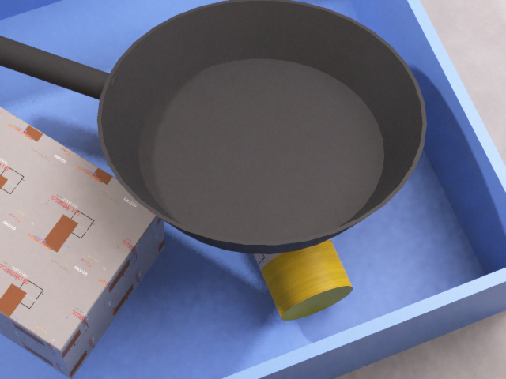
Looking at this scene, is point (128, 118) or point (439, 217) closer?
point (128, 118)

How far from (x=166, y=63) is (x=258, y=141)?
99mm

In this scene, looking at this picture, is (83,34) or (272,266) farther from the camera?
(83,34)

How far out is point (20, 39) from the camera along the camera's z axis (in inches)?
40.54

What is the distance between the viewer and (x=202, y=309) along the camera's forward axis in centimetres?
95.2

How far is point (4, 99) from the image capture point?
1009mm

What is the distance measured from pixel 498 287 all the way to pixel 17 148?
36.5 cm

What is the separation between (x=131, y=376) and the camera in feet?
3.050

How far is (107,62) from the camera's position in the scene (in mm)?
1026

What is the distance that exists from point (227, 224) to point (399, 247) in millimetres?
178

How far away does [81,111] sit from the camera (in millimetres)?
1008

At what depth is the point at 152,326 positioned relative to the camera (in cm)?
94.5

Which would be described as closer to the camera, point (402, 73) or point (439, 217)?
point (402, 73)

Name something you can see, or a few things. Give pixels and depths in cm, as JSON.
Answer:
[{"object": "pan", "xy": [252, 121], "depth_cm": 92.9}]

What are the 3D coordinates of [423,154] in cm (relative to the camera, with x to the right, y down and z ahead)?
(14.3, -2.9, 101.1)

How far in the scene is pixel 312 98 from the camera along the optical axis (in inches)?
37.18

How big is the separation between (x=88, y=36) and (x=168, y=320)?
0.857 feet

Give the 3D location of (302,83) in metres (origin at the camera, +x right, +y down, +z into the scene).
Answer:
(0.039, -0.084, 0.954)
